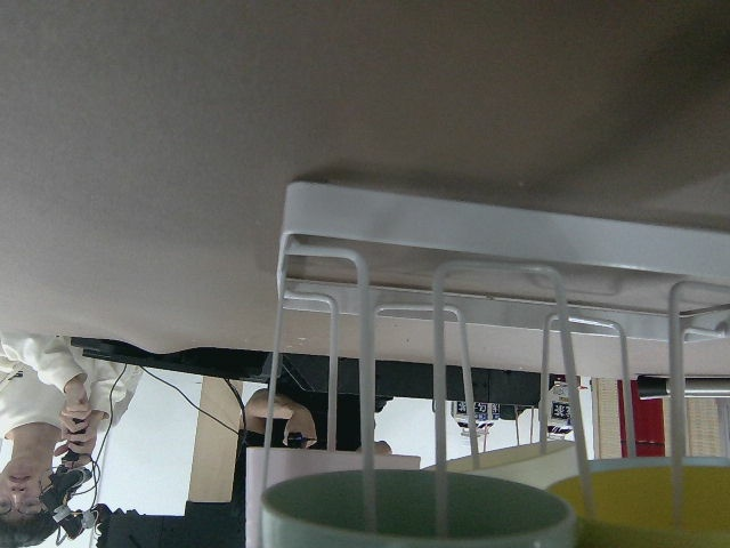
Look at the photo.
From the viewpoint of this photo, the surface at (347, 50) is nine centimetres away.
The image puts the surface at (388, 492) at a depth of eighteen centimetres.
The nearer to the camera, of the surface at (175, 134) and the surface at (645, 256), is the surface at (175, 134).
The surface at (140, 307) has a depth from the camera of thirty-nine centimetres.
